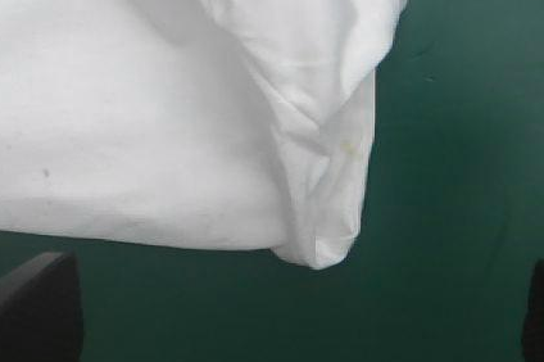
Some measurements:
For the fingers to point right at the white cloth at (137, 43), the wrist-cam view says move up.
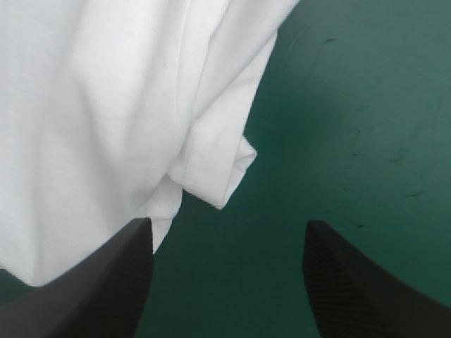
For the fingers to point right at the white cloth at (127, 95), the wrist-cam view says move up.
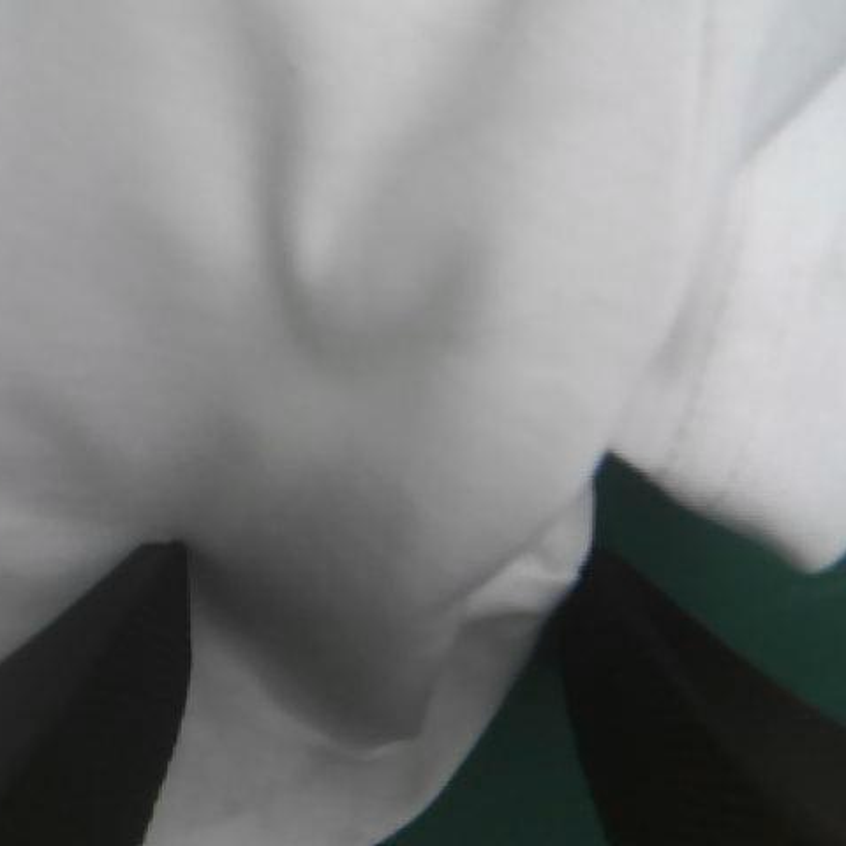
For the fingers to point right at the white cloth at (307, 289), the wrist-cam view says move up.
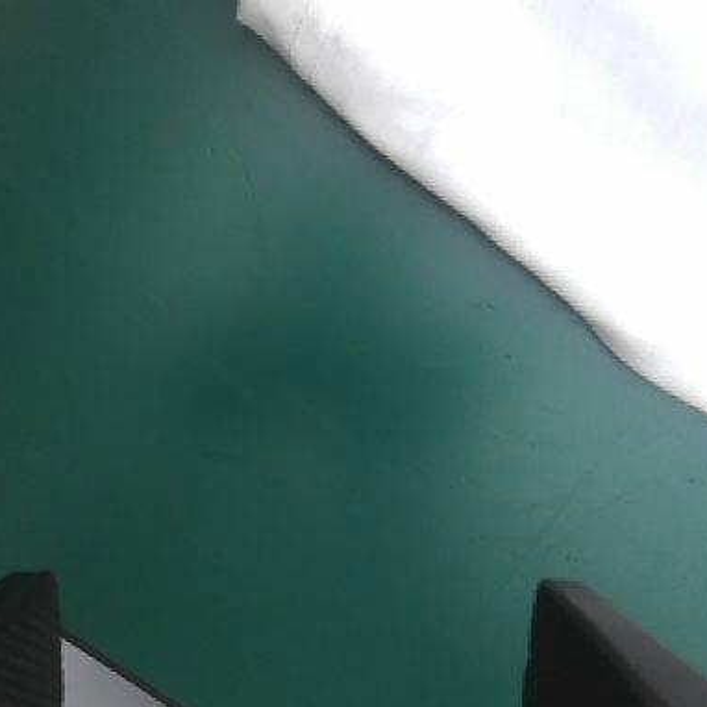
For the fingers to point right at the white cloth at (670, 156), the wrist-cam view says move up.
